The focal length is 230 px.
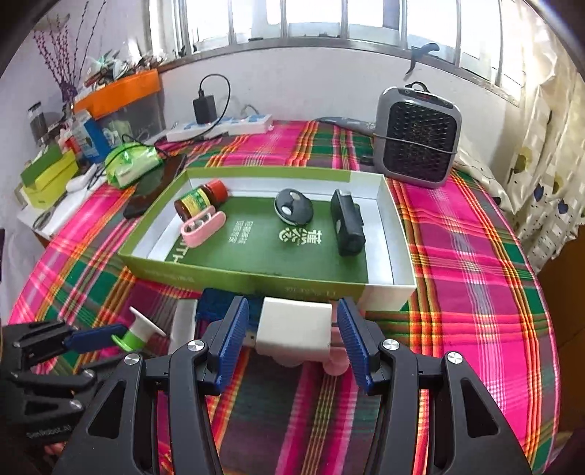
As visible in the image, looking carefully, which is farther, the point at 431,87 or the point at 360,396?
the point at 431,87

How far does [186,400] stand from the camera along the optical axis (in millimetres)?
48

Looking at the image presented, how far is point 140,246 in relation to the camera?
18.4 centimetres

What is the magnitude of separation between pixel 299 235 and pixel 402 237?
93 millimetres

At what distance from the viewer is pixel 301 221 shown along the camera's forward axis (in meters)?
0.208

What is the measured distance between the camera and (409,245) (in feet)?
0.655

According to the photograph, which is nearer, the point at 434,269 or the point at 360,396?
the point at 360,396

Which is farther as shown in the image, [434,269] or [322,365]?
[434,269]

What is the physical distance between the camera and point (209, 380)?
6.4 cm

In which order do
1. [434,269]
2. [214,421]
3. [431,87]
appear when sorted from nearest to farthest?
[214,421] < [434,269] < [431,87]

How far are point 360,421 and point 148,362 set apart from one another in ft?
0.401

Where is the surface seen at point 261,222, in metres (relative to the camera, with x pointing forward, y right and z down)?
(0.223, -0.030, -0.022)

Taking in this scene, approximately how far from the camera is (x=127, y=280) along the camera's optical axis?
17.8cm

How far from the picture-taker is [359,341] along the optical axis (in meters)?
0.080

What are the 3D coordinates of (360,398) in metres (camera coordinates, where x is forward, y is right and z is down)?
(0.114, 0.044, 0.097)

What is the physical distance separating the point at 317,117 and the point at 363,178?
34.5 cm

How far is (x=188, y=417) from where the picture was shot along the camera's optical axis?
4.3 cm

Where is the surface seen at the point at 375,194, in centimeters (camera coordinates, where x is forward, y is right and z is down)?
(24.1, 9.7, -5.8)

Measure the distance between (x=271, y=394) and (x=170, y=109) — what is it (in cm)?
74.2

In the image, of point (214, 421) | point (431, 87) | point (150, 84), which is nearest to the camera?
point (214, 421)

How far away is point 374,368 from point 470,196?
347mm

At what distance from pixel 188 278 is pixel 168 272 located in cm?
1.9

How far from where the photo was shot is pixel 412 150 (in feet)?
0.777
